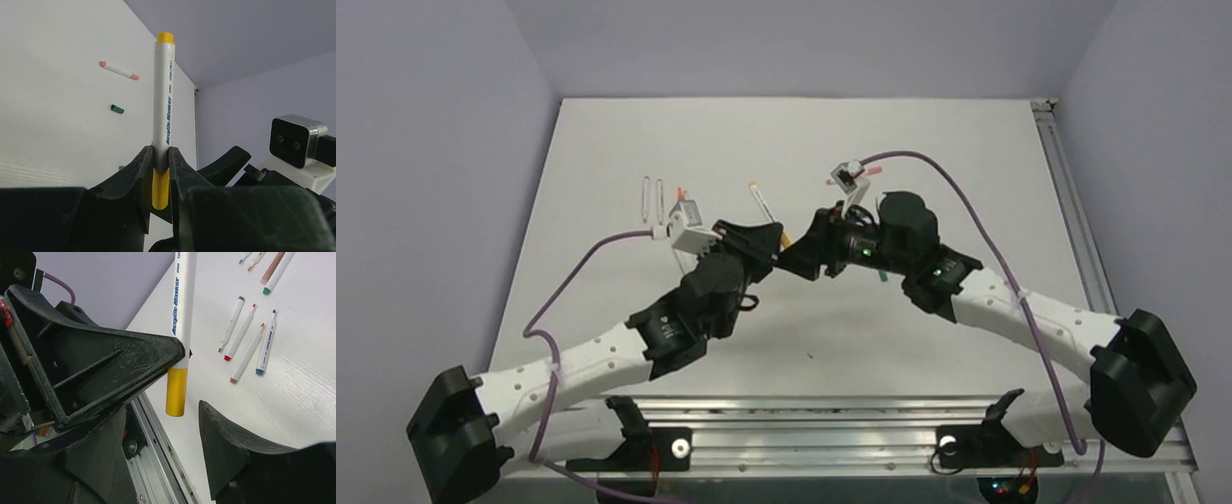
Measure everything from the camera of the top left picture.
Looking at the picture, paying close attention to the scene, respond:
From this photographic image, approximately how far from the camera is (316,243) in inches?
1.13

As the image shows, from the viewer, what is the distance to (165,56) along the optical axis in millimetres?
132

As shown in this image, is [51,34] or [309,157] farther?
[51,34]

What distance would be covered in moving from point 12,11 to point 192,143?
613 mm

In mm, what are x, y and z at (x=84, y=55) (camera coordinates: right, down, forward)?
(-168, -145, 404)

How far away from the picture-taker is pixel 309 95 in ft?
2.296

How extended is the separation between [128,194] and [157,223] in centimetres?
48.3

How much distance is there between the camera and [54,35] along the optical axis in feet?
1.161

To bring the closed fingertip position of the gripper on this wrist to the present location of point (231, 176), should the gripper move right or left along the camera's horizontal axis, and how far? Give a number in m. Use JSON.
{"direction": "right", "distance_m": 0.069}

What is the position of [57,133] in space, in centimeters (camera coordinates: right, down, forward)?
(-18.0, 0.7, 32.7)

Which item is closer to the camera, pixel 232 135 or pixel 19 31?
pixel 19 31

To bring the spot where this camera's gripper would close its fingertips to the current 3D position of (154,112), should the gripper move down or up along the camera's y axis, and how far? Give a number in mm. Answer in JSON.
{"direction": "up", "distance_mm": 27}

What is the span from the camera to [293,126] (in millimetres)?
187

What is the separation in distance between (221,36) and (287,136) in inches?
21.57

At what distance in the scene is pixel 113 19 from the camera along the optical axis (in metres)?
0.501

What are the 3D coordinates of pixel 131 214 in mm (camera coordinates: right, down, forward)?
(-12, 27, 64)

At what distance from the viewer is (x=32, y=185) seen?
28.1cm

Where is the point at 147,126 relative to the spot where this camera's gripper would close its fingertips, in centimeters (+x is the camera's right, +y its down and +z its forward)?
(-5.3, -2.3, 39.2)

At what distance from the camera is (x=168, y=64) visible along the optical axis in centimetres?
13.3

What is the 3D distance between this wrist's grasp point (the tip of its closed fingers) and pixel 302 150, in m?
0.128

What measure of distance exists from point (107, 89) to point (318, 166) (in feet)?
1.283

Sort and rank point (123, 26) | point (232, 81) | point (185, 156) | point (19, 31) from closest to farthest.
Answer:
point (19, 31) → point (123, 26) → point (185, 156) → point (232, 81)

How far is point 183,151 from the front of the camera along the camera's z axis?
0.694 meters

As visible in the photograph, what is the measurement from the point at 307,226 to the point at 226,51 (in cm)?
75.6

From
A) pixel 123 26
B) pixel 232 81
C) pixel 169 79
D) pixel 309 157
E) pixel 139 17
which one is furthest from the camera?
pixel 232 81

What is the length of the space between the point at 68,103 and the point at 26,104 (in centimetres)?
6.8

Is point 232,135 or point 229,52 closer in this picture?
point 229,52
